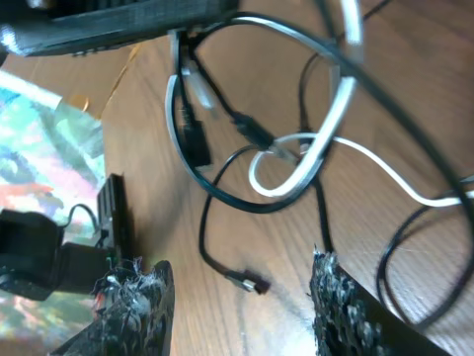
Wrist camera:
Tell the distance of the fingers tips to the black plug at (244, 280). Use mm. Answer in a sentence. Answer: The separation between the fingertips and the black plug at (244, 280) measures 176 millimetres.
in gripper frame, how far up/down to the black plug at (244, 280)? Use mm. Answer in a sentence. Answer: For the arm to point straight at the black plug at (244, 280), its up/down shift in the gripper's own frame is 116 millimetres down.
